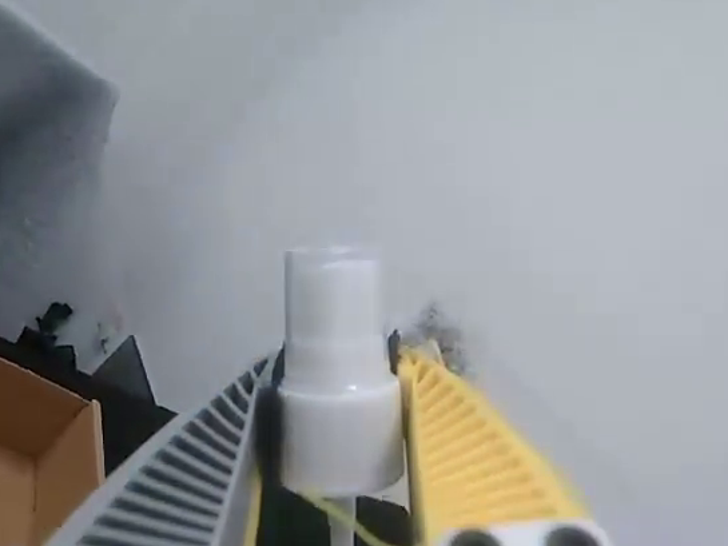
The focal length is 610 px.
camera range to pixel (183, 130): 0.93 m.
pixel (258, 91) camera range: 0.87 m.
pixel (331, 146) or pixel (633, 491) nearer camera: Pixel (633, 491).
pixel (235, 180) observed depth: 0.87 m.
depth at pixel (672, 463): 0.55 m.
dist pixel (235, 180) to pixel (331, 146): 0.16 m.
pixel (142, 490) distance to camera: 0.09 m.
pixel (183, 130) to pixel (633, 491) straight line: 0.76 m.
